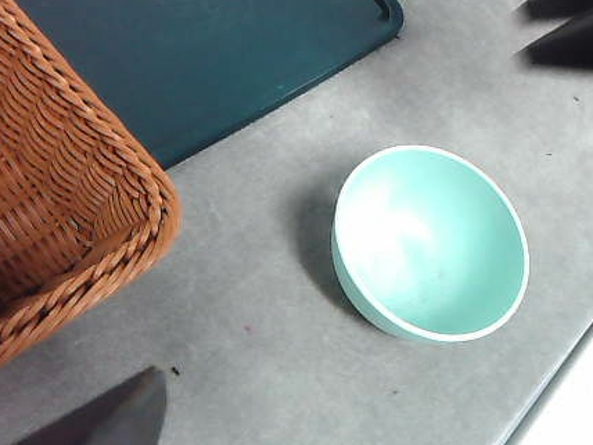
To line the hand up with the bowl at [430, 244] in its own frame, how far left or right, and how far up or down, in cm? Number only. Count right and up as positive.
(+3.0, -8.6)

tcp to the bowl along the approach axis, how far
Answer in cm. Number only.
28.6

